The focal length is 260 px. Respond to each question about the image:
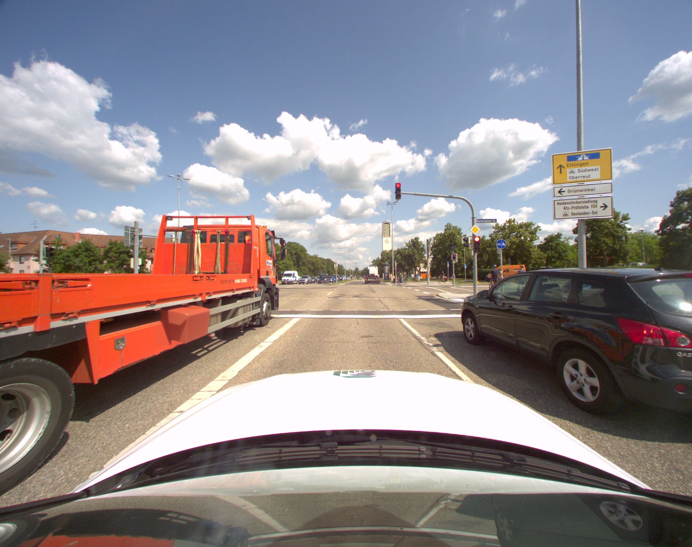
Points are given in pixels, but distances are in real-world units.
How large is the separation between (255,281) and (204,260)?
150 cm

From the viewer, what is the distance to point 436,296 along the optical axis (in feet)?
51.5

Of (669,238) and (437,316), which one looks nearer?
(437,316)

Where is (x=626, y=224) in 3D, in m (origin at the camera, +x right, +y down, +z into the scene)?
(36.99, -6.34, 34.79)

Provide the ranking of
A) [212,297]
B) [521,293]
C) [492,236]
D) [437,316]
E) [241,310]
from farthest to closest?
[492,236] > [437,316] > [241,310] > [212,297] > [521,293]

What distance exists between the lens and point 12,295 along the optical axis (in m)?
3.73

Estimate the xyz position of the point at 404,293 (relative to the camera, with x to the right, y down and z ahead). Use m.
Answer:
(3.70, 1.47, 17.81)

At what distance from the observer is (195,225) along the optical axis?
669 centimetres

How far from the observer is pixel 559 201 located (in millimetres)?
10018

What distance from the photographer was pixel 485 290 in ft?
16.2

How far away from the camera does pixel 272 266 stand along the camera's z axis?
27.0 ft

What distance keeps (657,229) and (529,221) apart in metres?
15.7

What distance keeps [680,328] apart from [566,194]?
10.0 m

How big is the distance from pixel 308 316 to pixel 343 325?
203 centimetres

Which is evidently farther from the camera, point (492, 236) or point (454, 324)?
point (492, 236)

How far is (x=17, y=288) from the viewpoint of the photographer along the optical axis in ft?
12.5

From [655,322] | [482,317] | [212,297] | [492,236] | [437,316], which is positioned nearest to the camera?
[655,322]

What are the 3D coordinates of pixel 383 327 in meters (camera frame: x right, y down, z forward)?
(0.91, 1.51, 7.21)

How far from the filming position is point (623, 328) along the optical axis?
2.42m

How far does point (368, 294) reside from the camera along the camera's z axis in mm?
17599

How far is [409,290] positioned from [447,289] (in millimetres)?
3328

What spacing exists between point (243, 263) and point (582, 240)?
45.3m

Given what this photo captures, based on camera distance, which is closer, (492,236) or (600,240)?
(600,240)
